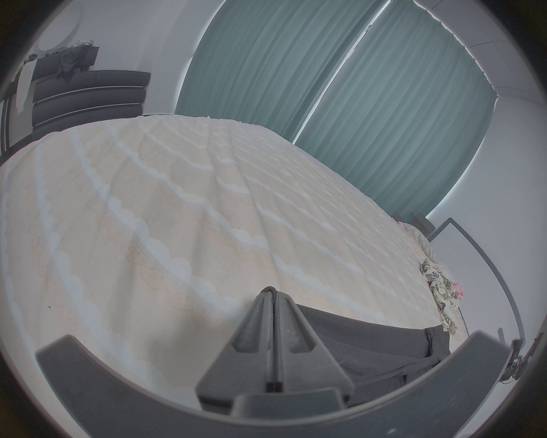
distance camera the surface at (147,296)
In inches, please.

3.2 inches.

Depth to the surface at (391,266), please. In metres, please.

0.330 metres.

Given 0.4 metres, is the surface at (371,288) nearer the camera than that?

Yes.

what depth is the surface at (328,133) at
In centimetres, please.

122.7 centimetres.

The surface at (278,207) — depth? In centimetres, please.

25.8 centimetres.

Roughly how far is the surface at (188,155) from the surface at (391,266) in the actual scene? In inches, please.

21.8 inches.

